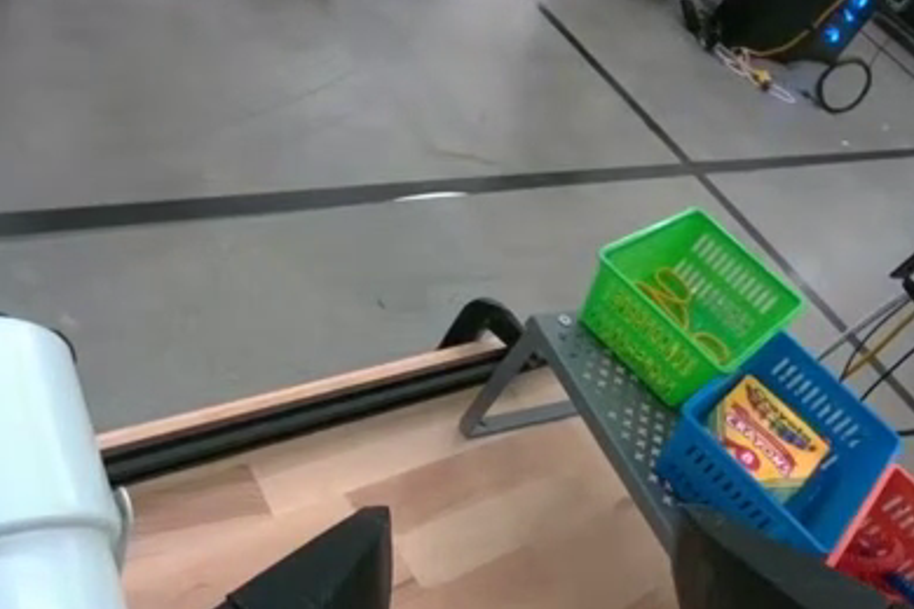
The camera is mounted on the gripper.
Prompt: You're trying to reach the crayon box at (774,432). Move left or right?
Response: right

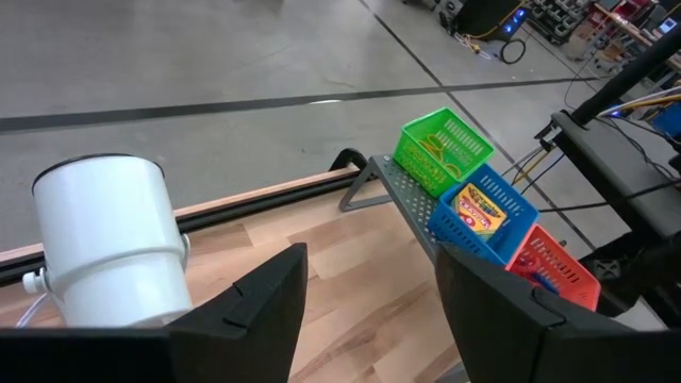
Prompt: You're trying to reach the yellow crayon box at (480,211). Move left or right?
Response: right

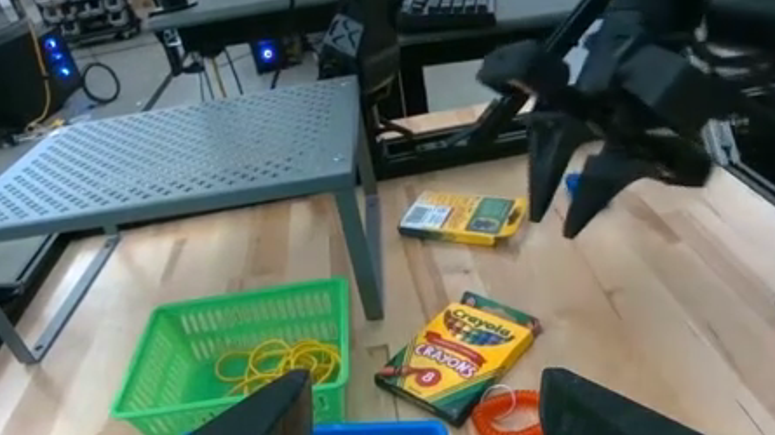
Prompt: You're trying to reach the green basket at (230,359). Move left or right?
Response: left

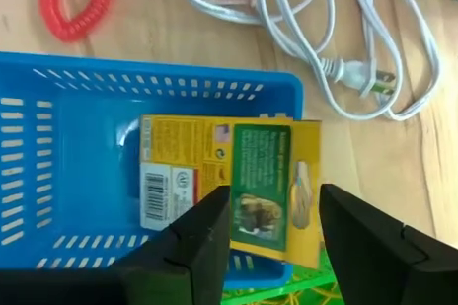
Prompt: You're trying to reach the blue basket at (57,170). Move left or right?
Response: left

